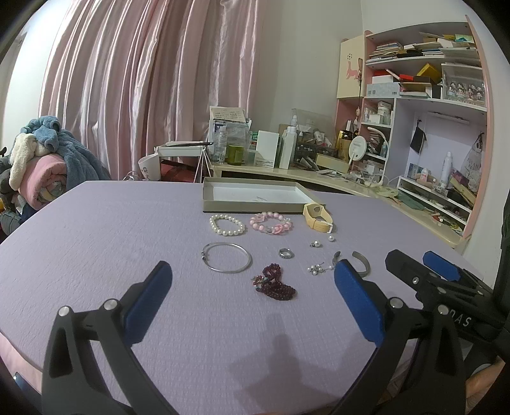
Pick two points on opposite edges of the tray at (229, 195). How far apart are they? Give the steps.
Physical span: about 30.6 cm
Opposite edges: (202, 194), (315, 196)
Span in pixels = sqrt((315 - 202)^2 + (196 - 194)^2) = 113 px
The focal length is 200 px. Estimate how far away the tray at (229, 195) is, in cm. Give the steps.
Depth = focal length * physical span / span in pixels = 200 * 30.6 / 113 = 54.2 cm
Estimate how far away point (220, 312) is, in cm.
18.7
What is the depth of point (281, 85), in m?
1.145
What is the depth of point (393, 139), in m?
0.857
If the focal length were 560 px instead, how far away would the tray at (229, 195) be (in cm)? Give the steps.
Depth = focal length * physical span / span in pixels = 560 * 30.6 / 113 = 151.6 cm
